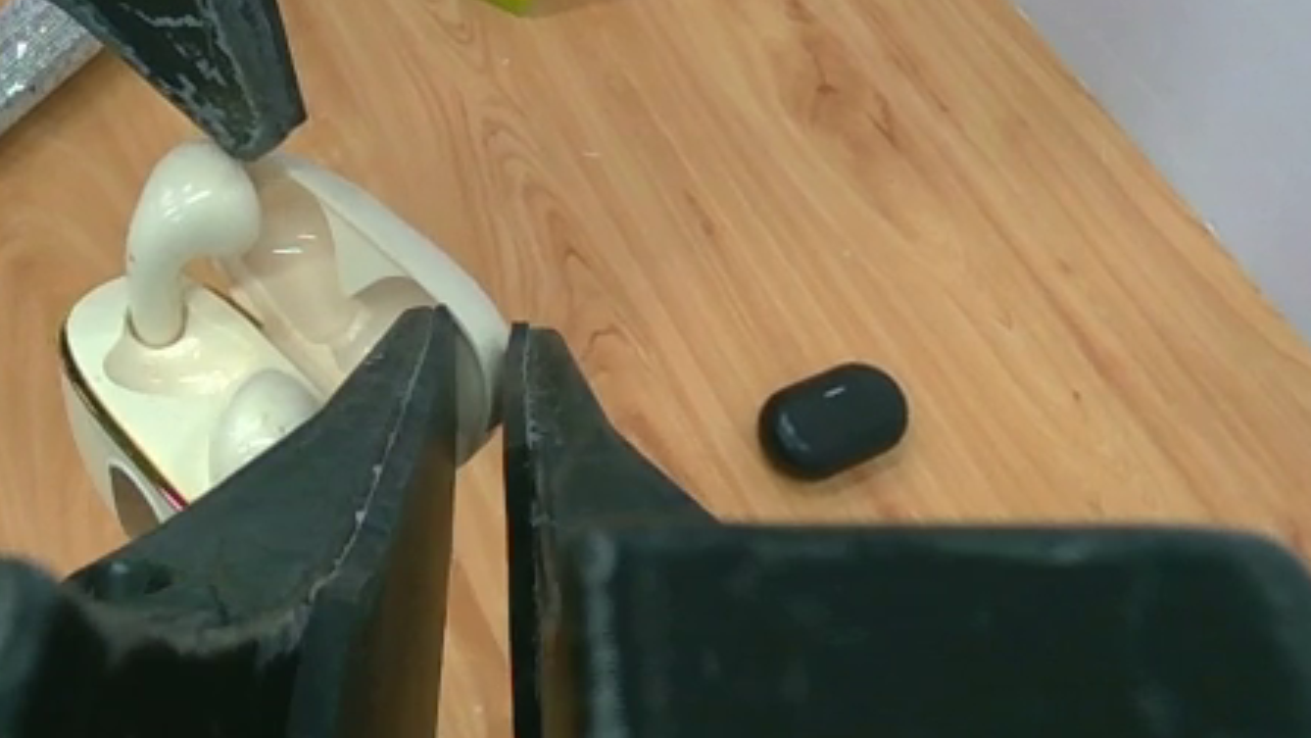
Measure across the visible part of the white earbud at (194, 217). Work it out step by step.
True size ≈ 2.1 cm
Edge pixels: (126, 305), (238, 161)
Size in pixels = √((238 − 126)² + (305 − 161)²) = 182 px
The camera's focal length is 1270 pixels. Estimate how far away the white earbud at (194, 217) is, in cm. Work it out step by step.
Depth = focal length × true size / size in pixels = 1270 × 2.1 / 182 = 14.7 cm
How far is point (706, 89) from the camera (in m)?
0.622
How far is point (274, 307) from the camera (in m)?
0.149
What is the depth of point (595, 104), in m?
0.601
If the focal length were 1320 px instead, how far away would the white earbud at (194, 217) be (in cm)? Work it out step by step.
Depth = focal length × true size / size in pixels = 1320 × 2.1 / 182 = 15.2 cm
